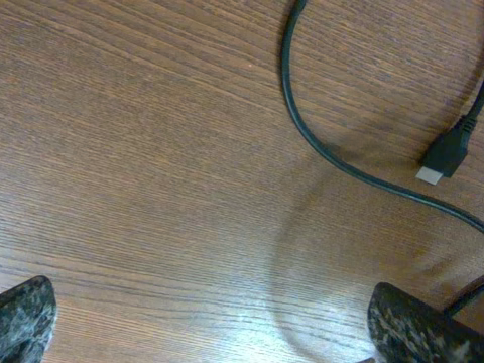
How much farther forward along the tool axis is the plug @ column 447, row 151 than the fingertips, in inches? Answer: Around 5.7 inches to go.
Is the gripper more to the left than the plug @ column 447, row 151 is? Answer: yes
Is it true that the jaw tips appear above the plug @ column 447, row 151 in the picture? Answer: No.
